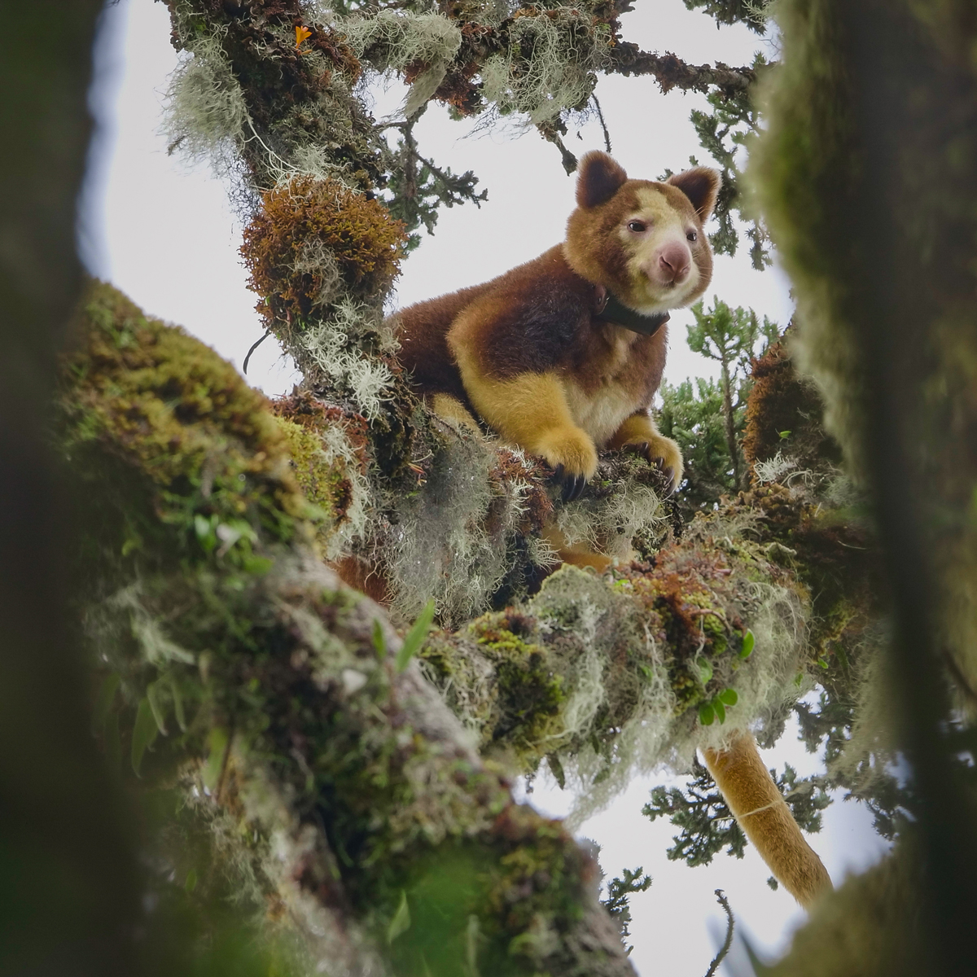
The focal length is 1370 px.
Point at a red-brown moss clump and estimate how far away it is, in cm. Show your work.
Location: (303, 257)
Opposite edges: (248, 269), (400, 221)
Size in the image = sqrt((400 - 248)^2 + (269 - 221)^2) = 159 px
Physical size ≈ 13.5 cm
Depth = focal length * physical size / size in the image = 1370 * 13.5 / 159 = 116.3 cm
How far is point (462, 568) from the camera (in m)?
1.22
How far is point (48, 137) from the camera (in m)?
0.63
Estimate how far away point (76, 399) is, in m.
0.75
